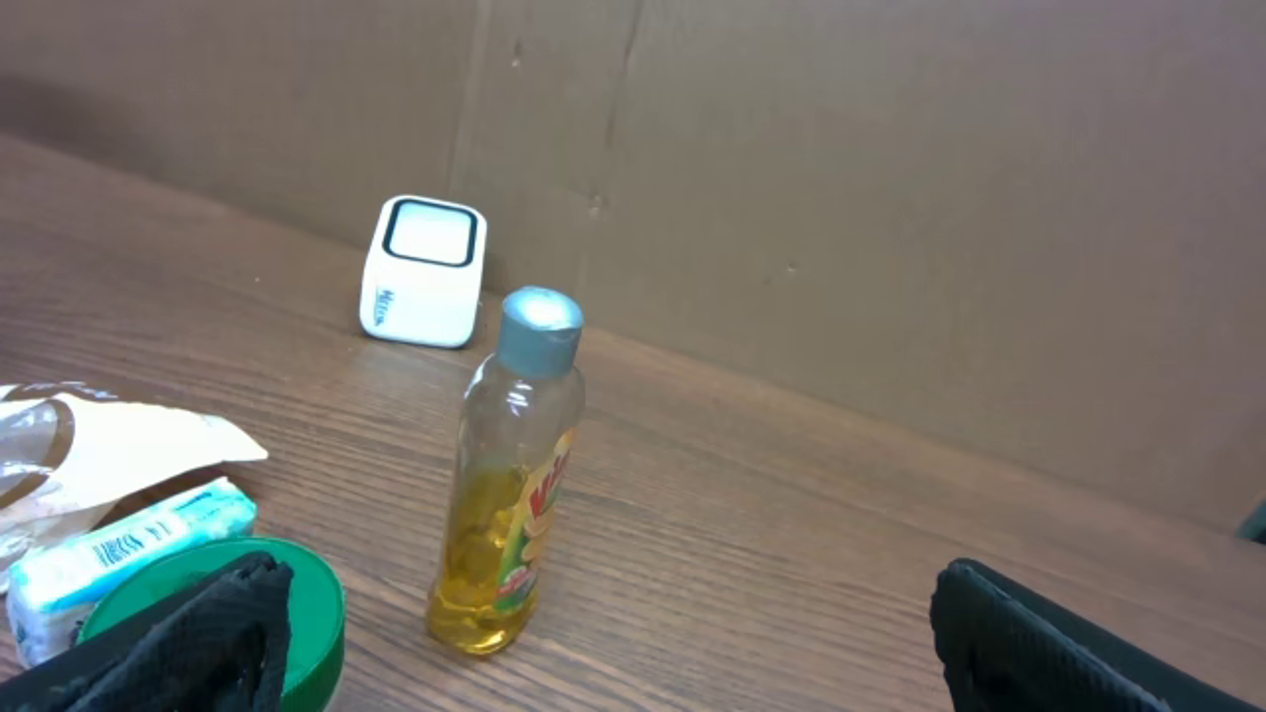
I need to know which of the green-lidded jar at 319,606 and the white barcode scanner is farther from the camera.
The white barcode scanner
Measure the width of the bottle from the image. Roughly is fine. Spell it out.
Four centimetres
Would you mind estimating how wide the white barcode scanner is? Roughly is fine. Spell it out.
Nine centimetres
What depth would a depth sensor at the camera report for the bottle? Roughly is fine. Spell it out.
Twenty-four centimetres
